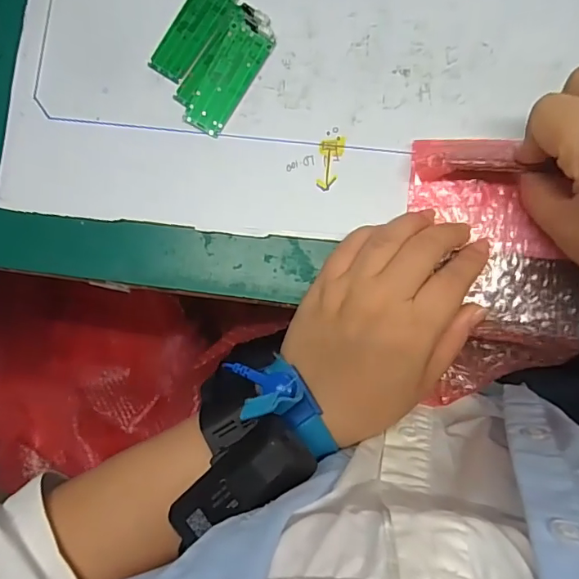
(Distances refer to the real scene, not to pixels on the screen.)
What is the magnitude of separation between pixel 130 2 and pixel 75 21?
0.126 ft

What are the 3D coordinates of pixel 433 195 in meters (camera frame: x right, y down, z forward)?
(0.084, -0.055, 0.285)

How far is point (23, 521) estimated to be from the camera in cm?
25.7

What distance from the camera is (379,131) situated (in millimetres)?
295

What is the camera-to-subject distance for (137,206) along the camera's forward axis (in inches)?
12.08

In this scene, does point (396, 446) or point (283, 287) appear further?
point (283, 287)

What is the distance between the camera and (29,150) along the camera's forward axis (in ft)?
1.05

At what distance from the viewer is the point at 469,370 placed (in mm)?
313

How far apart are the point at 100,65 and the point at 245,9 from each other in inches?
3.96

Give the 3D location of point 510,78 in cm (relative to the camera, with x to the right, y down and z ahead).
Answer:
(13.0, -12.5, 28.7)

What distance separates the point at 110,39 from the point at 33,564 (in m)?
0.31

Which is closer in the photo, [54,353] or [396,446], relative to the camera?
[396,446]

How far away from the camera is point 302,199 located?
298mm

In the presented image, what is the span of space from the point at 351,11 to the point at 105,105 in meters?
0.17

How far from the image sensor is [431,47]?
0.29 metres

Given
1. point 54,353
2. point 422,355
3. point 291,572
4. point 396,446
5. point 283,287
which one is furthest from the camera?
point 54,353

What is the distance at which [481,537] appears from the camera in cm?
16.5

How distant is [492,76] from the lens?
0.949 feet

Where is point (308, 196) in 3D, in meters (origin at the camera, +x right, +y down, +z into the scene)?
(0.012, -0.057, 0.297)

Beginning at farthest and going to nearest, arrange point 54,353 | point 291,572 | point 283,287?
point 54,353, point 283,287, point 291,572

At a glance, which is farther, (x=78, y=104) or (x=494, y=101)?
(x=78, y=104)

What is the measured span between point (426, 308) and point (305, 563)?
0.436 feet

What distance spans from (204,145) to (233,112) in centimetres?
2.8
